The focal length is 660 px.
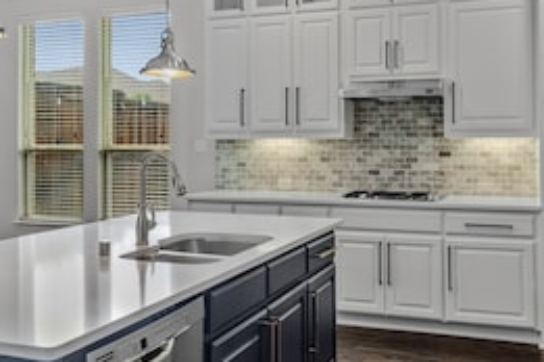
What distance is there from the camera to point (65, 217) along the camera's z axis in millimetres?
6449

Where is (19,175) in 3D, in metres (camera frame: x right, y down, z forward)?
(-2.50, -0.06, 6.52)

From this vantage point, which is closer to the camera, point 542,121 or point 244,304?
point 244,304

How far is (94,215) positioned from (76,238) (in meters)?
3.46

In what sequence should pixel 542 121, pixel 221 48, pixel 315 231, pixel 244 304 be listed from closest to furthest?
pixel 244 304 < pixel 315 231 < pixel 542 121 < pixel 221 48

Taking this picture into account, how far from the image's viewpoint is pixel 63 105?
6406 millimetres

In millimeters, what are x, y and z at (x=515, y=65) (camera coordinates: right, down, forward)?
(1643, -787, 4472)

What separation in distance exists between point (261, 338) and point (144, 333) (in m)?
0.84

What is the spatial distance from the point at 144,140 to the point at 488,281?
3.27 metres

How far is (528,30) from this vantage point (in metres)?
4.44

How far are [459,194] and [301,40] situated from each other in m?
1.66

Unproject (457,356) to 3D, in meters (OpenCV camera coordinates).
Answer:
(1.14, 1.08, 4.17)

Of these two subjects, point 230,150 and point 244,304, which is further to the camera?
point 230,150

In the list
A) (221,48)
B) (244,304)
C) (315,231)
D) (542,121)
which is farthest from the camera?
(221,48)

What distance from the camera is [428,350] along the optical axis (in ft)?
14.0

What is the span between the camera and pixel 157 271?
2.23 m

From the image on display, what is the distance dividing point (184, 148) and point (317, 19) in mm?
1738

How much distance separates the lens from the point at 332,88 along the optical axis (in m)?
4.97

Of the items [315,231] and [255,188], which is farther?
[255,188]

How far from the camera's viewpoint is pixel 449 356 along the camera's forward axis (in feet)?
13.7

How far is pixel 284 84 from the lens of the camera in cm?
512

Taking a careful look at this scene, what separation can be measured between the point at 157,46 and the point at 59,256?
386 centimetres

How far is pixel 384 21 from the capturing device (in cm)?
480
